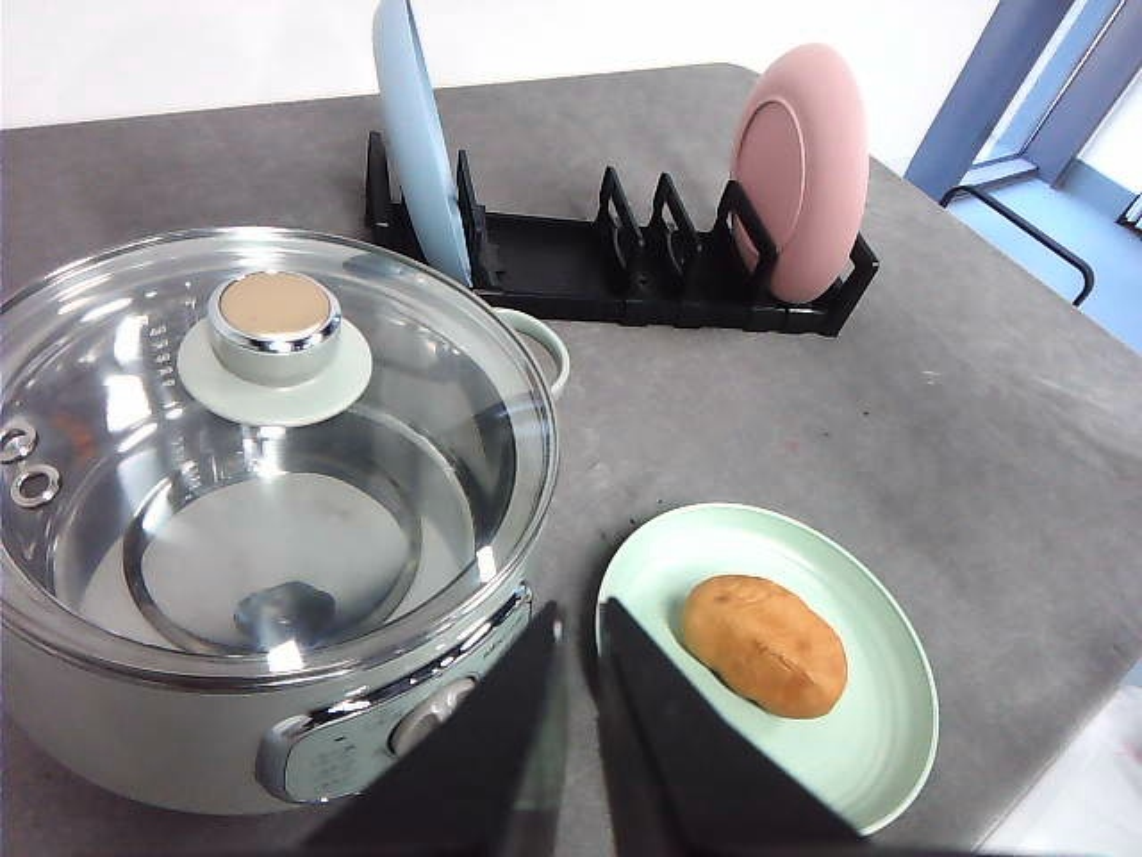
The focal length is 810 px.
**Question:** In a list sorted by decreasing x-coordinate, would an object exactly at the image centre come after or before the potato?
a. before
b. after
**Answer:** b

**Question:** Could the gripper sweep through the whole left half of the photo and hit the potato?
a. yes
b. no
**Answer:** b

**Question:** If this photo were cut into a left photo and a right photo, which one, right or left, would the pink plate located at <803, 147> mostly fit into?
a. left
b. right
**Answer:** b

